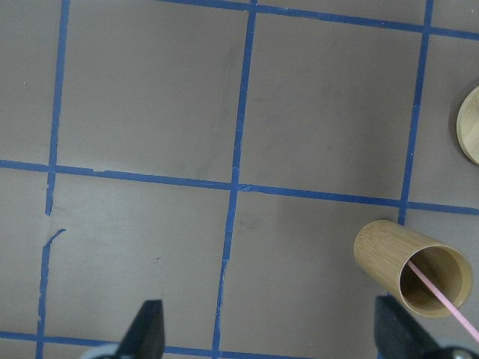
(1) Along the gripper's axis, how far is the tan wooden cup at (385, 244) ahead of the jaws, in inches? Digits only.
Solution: 9.8
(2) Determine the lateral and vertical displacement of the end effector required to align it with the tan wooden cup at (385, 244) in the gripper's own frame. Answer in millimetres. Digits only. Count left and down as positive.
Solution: -158, 48
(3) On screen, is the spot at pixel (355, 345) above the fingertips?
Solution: no
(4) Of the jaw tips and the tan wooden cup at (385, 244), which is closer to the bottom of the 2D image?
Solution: the jaw tips
